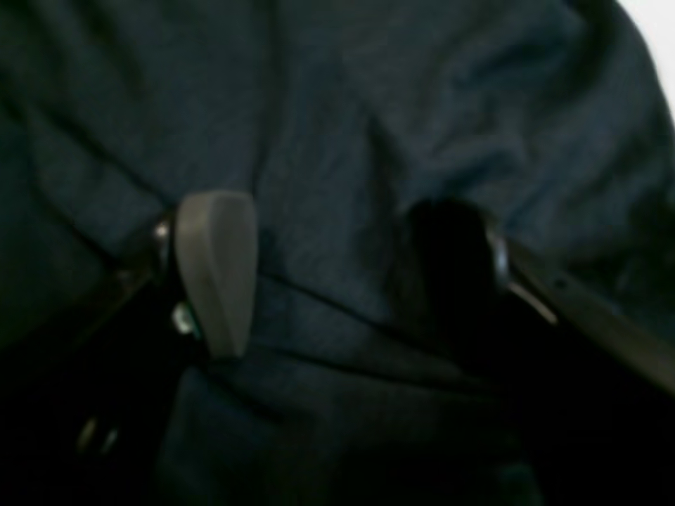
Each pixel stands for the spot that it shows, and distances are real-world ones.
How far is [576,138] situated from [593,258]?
0.128ft

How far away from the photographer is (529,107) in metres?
0.123

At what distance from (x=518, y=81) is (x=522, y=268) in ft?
0.276

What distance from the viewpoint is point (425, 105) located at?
0.389ft

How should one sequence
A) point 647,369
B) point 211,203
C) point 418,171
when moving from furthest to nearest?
point 418,171, point 211,203, point 647,369

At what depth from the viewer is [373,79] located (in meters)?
0.120

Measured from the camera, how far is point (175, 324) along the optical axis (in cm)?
8.2

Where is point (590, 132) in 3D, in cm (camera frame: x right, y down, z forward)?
(8.1, -3.8, 12.1)

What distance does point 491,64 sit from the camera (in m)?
0.127

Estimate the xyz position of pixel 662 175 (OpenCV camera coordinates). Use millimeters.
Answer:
(102, -24, 119)

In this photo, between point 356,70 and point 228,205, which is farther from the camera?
point 356,70

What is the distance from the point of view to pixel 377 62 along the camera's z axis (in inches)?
4.81

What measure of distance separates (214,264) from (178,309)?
0.013m

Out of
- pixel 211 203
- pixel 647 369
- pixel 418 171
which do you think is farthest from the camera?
pixel 418 171

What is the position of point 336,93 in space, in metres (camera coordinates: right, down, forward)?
(0.000, -0.049, 0.119)

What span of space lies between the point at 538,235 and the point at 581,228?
0.014 metres

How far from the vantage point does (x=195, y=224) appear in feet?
0.249

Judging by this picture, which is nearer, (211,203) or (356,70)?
(211,203)

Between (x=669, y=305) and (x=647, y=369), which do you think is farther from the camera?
(x=669, y=305)

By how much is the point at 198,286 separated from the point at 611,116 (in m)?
0.136

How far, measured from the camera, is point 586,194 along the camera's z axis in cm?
11.6

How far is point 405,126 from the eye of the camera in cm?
11.5
